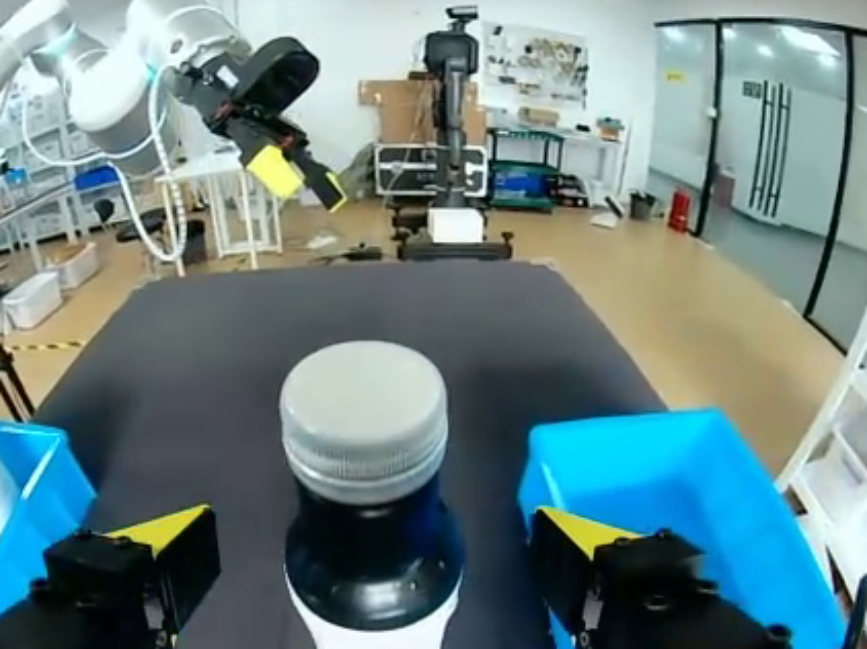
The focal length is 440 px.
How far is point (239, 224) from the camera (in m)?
2.920
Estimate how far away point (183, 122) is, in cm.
325.8
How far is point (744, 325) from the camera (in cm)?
198.3
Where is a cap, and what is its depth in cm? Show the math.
Location: (364, 405)
Edges: (282, 423), (446, 423)
Size in pixels = 446 - 282 = 164 px
True size: about 3.7 cm
Depth = focal length * true size / size in pixels = 440 * 3.7 / 164 = 9.9 cm
